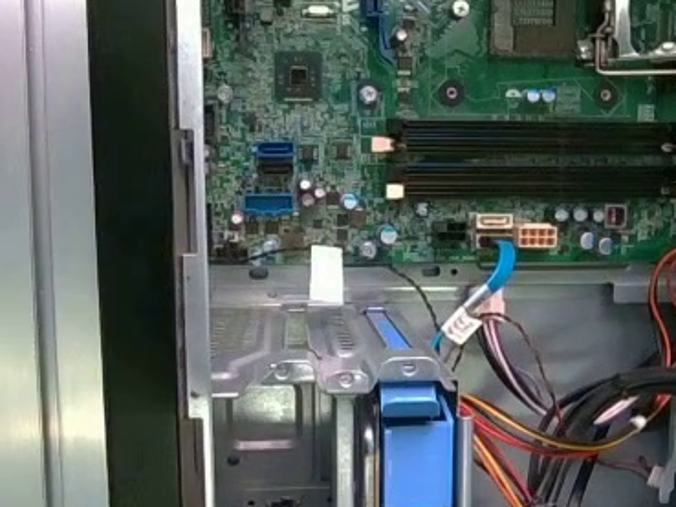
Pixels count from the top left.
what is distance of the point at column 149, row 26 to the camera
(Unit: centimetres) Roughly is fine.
18 cm
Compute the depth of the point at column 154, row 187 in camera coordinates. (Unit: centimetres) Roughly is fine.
18 cm
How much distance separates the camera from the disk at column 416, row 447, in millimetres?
214 mm
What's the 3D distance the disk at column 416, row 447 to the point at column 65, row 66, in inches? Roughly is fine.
10 in
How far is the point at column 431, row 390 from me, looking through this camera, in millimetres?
210 mm
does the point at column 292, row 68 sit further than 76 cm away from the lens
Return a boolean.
false
